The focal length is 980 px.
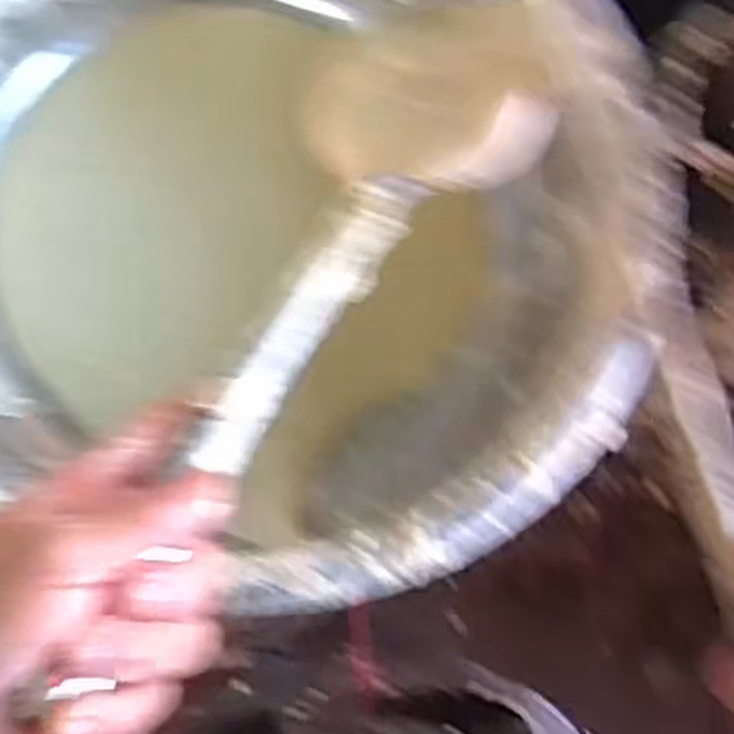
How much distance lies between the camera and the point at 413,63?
1.472 ft

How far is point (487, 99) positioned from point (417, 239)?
354 mm

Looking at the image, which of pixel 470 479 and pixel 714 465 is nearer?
pixel 714 465

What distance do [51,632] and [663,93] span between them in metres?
0.579

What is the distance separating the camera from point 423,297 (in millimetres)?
812

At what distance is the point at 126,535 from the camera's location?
0.953 ft

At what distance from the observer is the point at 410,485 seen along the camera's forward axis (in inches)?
28.08

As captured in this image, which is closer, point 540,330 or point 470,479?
point 470,479

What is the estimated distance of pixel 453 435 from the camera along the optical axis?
0.734m

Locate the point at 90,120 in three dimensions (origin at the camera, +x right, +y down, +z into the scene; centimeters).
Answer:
(-24.2, -21.6, 82.6)

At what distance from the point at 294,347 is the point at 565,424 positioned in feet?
0.988

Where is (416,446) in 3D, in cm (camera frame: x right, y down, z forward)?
(3.5, 5.7, 74.8)

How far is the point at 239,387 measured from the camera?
1.145 ft

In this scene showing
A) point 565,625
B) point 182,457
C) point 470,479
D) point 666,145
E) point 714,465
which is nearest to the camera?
point 182,457

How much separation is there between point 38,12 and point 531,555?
3.159 feet

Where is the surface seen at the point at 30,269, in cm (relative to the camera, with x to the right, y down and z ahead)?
(-29.0, -8.3, 81.7)

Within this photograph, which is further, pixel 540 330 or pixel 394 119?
pixel 540 330

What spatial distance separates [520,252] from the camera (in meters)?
0.787

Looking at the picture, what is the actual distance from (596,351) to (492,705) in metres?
0.293

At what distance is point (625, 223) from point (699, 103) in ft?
0.328

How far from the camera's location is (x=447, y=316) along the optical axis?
81.3 cm

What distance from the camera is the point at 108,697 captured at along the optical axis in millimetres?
283

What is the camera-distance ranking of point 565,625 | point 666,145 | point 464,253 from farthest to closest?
point 565,625, point 464,253, point 666,145
